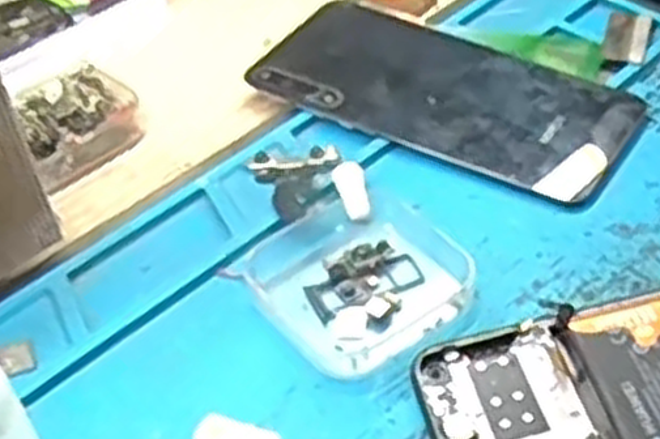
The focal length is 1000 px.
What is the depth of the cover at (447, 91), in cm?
41.2
